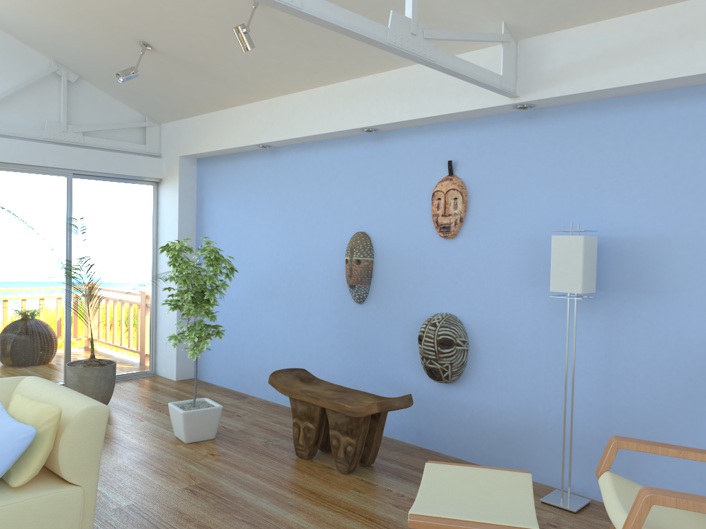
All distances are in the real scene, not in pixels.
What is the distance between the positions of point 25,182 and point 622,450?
5.03 meters

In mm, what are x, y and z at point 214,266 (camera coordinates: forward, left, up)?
(4263, 964, -17)

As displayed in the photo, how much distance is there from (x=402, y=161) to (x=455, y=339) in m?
1.30

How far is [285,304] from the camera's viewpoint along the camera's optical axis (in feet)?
16.9

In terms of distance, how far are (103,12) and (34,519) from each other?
11.5ft

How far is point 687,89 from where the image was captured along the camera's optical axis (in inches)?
120

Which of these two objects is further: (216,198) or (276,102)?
(216,198)

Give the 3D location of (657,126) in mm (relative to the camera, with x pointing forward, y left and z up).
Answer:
(3134, -1560, 709)

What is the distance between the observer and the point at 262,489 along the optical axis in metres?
3.41

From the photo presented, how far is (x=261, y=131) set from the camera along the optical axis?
5.05m

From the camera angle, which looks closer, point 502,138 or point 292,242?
point 502,138

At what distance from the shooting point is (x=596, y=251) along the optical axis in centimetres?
327

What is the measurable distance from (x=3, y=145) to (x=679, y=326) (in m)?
5.15

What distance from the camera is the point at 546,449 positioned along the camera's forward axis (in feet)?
11.7

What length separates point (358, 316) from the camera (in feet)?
15.0

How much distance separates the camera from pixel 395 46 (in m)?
2.69

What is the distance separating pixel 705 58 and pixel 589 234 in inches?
40.1

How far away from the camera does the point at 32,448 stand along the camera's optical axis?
8.31ft

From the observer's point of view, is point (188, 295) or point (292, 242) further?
point (292, 242)

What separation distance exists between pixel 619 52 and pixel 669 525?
7.22 feet

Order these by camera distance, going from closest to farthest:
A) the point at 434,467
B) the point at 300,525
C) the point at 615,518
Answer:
the point at 615,518 → the point at 434,467 → the point at 300,525

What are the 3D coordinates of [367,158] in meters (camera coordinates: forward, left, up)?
(4.51, -0.11, 0.78)

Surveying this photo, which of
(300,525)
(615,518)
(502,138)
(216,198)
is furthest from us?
(216,198)
